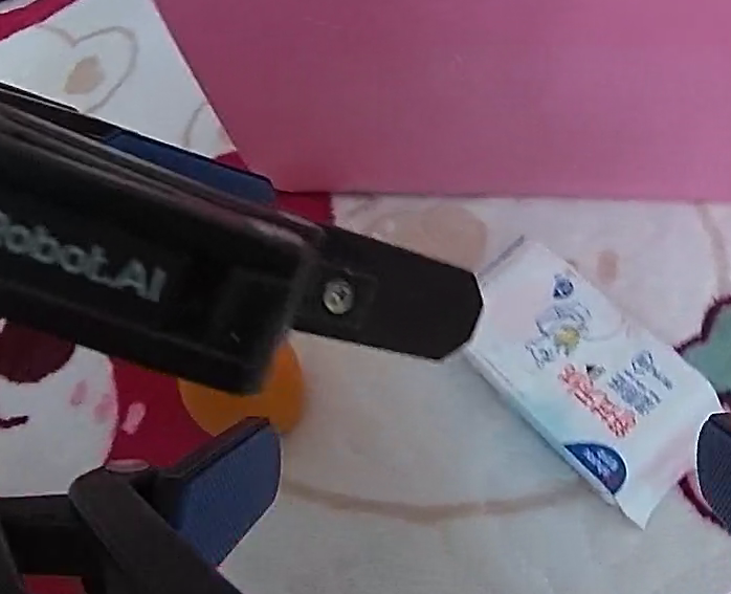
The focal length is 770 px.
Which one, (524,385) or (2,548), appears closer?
(2,548)

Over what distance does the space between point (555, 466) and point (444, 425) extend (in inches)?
1.64

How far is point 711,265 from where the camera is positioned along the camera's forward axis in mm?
259

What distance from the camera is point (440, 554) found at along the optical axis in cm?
23.9

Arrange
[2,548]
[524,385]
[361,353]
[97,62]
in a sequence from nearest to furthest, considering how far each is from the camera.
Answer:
1. [2,548]
2. [524,385]
3. [361,353]
4. [97,62]

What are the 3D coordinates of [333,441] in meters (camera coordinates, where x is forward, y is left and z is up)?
(0.275, 0.012, -0.051)

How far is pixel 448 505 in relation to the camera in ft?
0.81

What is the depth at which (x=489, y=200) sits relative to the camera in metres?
0.29

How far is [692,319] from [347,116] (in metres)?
0.14

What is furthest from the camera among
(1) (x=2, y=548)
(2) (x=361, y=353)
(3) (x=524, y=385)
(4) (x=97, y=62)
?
(4) (x=97, y=62)

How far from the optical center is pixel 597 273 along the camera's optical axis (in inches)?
10.61

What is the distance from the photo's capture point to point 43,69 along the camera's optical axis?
1.557 feet

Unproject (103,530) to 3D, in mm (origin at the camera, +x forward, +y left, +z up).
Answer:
(81, 30, -26)

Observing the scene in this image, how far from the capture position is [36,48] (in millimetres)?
488

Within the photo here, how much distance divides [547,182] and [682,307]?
2.65 inches

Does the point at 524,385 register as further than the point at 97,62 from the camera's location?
No

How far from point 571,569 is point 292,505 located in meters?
0.10

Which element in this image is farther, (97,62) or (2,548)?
(97,62)

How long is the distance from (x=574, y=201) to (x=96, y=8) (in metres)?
0.37

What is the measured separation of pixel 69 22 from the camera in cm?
49.2

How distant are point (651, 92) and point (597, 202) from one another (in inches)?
2.40

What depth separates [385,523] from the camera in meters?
0.25

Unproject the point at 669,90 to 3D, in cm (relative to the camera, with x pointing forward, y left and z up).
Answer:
(22.6, -9.4, 6.5)
